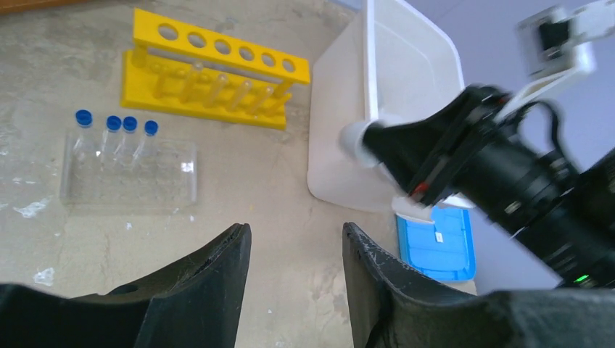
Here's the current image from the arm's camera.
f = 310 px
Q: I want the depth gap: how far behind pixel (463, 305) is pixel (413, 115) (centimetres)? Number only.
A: 58.0
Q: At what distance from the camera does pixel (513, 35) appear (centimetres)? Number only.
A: 70.7
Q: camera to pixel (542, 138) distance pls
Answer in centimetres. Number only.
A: 66.0
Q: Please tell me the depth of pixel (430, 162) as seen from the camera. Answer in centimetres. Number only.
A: 24.2
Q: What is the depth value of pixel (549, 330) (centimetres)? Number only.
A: 3.0
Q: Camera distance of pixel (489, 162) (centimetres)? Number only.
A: 21.7
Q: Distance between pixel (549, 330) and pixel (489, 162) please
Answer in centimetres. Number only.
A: 21.4
